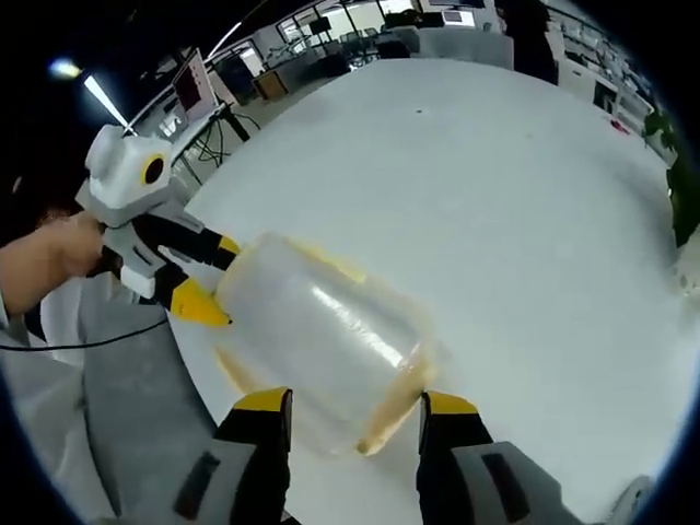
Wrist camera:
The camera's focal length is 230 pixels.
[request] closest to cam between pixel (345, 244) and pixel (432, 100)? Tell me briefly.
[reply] Looks like pixel (345, 244).
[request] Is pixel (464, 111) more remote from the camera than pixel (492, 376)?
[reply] yes
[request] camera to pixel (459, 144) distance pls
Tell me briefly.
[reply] Roughly 267 millimeters.
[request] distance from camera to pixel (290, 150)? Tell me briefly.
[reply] The camera is 406 millimeters from pixel (290, 150).
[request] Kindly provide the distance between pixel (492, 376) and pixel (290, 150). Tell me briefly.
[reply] That's roughly 492 millimeters.
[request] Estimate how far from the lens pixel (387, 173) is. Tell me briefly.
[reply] It's 280 millimeters away.
